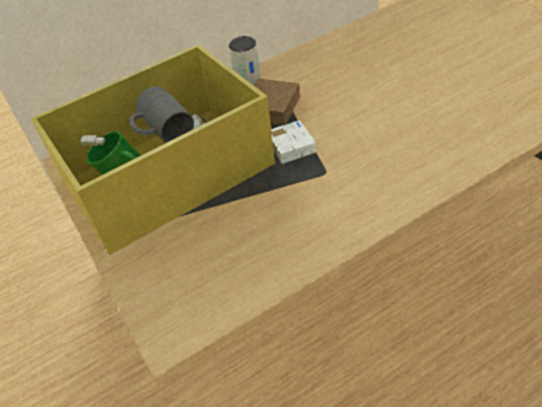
| d(the box seen at (293,142), the can seen at (245,58)) | 10.0 in |
| the spot at pixel (125,183) camera range | 35.7 in |
| the can seen at (245,58) distance to camera | 47.8 in |
| camera-to-mug seen at (157,112) distance | 39.9 in |
| more distant: the spot at pixel (191,169) or the spot at pixel (271,41) | The spot at pixel (271,41) |
| the spot at pixel (85,149) vs the spot at pixel (427,44) closest | The spot at pixel (85,149) |
